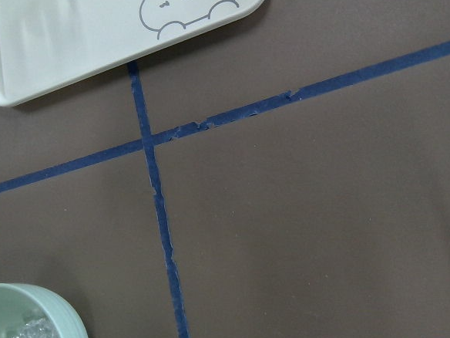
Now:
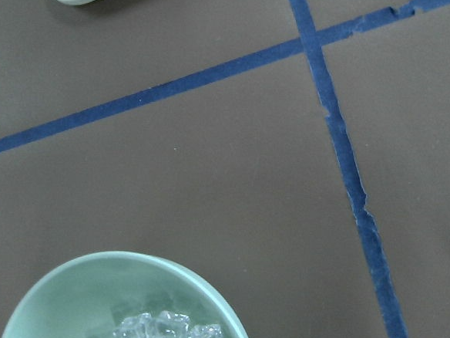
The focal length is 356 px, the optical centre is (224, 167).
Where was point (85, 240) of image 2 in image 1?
[10, 267]
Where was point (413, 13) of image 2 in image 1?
[208, 127]
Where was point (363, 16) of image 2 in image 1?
[179, 127]
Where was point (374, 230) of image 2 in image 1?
[176, 272]
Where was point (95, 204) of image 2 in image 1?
[17, 243]
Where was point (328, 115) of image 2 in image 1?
[155, 193]
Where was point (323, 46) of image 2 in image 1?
[154, 146]
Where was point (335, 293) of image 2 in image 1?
[152, 312]
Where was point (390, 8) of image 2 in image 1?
[194, 123]
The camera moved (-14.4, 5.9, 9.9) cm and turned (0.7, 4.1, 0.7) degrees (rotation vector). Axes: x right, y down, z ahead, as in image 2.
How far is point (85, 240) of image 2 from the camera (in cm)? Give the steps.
Same point in image 1: (10, 267)
Lens distortion: small
Corrected for the turn = (10, 267) rotated by (-0.7, -4.1, -0.7) degrees = (-26, 280)
Parallax in x = -26 - 85 = -111 px
Pixels from centre = -26 - 224 = -250 px
Depth = (focal length * move right - pixels from centre * move ahead) / parallax = (356 * (-14.4) - (-250) * 9.9) / (-111) = (-5126.4 - (-2475)) / (-111) = -2651.4 / (-111) = 23.9 cm
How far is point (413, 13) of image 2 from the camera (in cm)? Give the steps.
Same point in image 1: (208, 127)
Lens distortion: small
Corrected for the turn = (208, 127) rotated by (-0.7, -4.1, -0.7) degrees = (182, 132)
Parallax in x = 182 - 413 = -231 px
Pixels from centre = 182 - 224 = -42 px
Depth = (focal length * move right - pixels from centre * move ahead) / parallax = (356 * (-14.4) - (-42) * 9.9) / (-231) = (-5126.4 - (-415.8)) / (-231) = -4710.6 / (-231) = 20.4 cm
